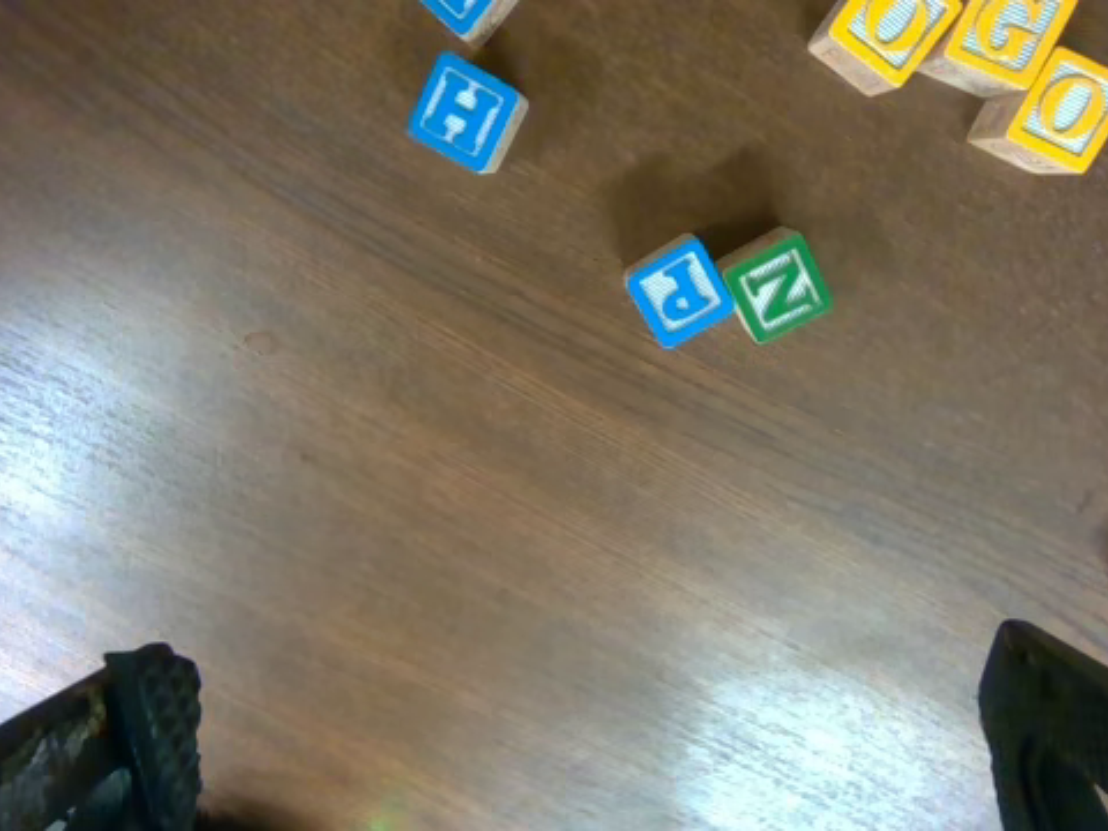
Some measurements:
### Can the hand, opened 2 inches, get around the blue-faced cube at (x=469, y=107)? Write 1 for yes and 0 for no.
1

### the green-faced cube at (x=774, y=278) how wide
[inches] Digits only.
1.2

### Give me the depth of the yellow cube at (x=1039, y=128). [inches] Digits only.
9.5

